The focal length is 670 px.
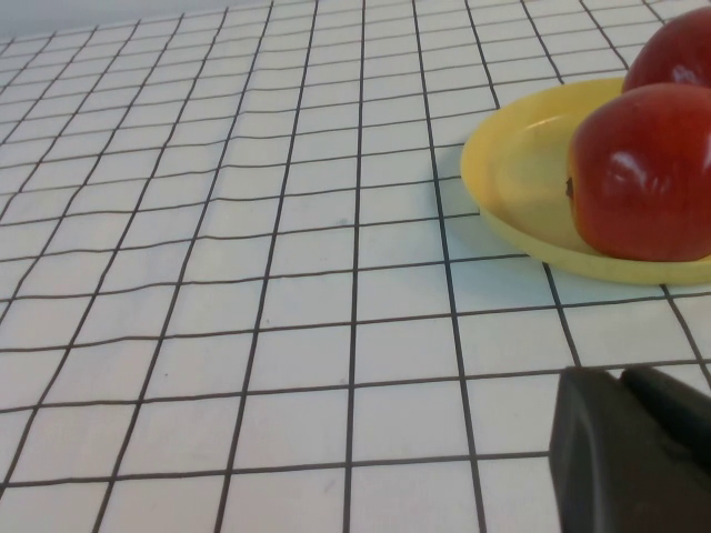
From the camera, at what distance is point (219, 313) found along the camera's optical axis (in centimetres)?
34.1

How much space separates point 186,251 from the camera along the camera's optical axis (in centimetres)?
38.9

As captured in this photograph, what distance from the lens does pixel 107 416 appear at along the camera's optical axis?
0.983 feet

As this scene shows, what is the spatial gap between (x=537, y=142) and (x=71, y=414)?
30.2 centimetres

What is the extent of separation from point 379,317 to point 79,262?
192mm

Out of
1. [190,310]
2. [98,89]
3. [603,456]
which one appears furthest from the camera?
[98,89]

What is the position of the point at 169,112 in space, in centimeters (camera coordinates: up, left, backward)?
(13.2, 14.7, -54.5)

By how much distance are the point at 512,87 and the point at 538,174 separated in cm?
12.4

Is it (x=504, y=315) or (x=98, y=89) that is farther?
(x=98, y=89)

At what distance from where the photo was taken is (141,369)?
0.320m

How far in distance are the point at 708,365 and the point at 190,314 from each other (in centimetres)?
23.7

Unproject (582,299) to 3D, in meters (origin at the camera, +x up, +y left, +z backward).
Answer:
(-0.011, -0.106, -0.309)

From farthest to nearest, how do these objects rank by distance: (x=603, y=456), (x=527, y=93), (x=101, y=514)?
(x=527, y=93) → (x=101, y=514) → (x=603, y=456)

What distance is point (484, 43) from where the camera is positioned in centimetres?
55.3

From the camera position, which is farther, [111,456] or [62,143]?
[62,143]

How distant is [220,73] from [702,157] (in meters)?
0.437

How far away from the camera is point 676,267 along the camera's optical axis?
28.5 cm

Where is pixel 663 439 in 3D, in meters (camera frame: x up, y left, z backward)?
(-0.021, -0.040, -0.087)

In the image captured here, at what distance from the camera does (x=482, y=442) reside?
0.847 feet

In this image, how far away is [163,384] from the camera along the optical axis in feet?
1.016

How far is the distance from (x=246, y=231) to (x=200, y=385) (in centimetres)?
11.8

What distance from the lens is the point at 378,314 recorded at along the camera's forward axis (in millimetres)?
322

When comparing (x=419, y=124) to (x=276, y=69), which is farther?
(x=276, y=69)
